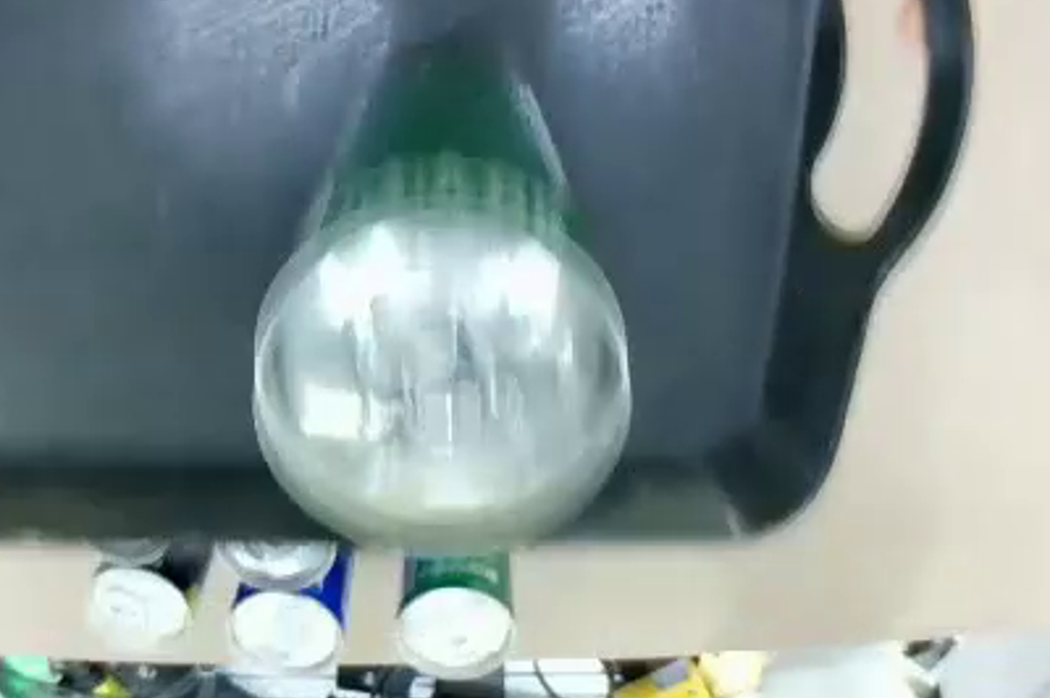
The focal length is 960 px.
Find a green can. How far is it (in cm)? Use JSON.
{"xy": [458, 596], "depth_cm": 39.7}
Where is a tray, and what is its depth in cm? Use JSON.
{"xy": [14, 64], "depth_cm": 31.7}
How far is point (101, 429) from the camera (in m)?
0.399
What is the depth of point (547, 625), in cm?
59.3
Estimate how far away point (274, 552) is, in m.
0.387
